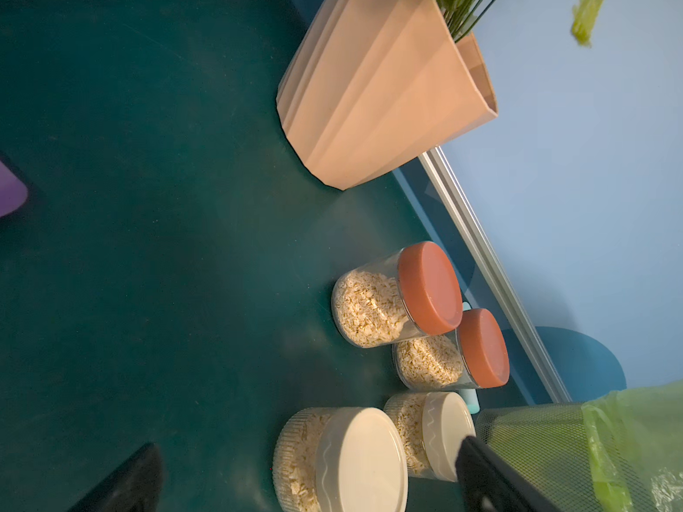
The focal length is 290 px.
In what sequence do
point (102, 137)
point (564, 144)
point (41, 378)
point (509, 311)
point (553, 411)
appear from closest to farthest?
point (41, 378) → point (102, 137) → point (553, 411) → point (564, 144) → point (509, 311)

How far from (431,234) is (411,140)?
311 mm

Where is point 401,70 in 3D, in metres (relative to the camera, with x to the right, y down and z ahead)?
(0.044, -0.132, 0.241)

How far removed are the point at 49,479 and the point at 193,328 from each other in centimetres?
10.0

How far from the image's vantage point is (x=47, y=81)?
17.7 cm

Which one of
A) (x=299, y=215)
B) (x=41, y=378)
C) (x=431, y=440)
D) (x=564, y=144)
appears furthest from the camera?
(x=564, y=144)

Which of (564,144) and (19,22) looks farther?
(564,144)

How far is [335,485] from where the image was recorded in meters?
0.163

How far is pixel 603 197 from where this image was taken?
1.594ft

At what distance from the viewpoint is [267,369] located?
233 mm

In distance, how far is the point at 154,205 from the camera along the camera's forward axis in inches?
8.01

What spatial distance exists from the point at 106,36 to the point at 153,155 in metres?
0.093

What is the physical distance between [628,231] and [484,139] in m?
0.253

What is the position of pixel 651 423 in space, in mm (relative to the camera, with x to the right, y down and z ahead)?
(316, 161, 328)

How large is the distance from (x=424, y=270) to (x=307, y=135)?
0.589ft

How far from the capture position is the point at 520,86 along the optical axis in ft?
1.444

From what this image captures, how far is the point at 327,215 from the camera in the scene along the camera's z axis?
0.359 m

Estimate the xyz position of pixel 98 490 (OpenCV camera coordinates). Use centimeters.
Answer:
(-5.6, 5.1, 5.8)

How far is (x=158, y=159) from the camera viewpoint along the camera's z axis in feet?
0.712

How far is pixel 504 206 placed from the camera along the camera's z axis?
1.766ft

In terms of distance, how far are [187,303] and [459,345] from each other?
0.865ft

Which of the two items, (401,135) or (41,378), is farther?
(401,135)

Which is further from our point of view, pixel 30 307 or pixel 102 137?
pixel 102 137
